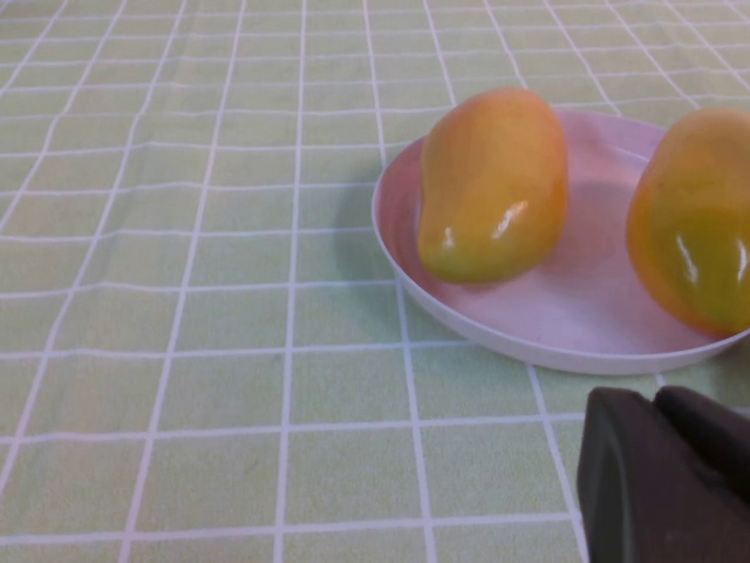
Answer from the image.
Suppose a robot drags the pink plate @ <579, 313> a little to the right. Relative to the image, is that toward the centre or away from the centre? away from the centre
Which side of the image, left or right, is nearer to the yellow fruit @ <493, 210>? right
